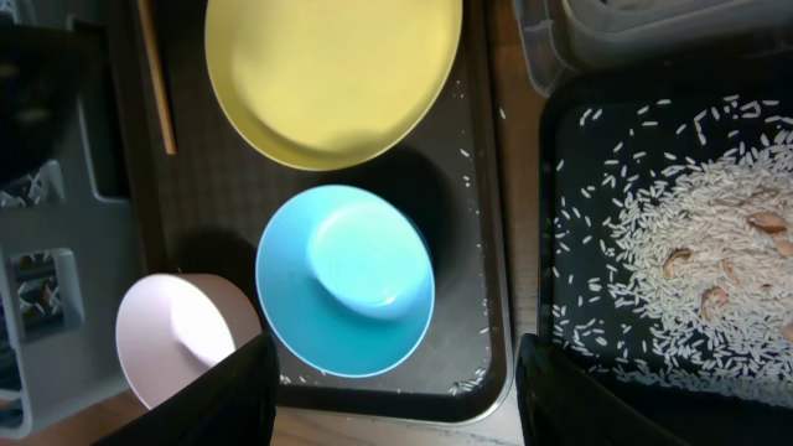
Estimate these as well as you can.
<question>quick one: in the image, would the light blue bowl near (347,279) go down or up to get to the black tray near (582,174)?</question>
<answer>Up</answer>
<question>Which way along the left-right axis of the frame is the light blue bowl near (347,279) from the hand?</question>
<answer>Left</answer>
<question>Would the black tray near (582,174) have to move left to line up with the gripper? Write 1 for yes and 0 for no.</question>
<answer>1</answer>
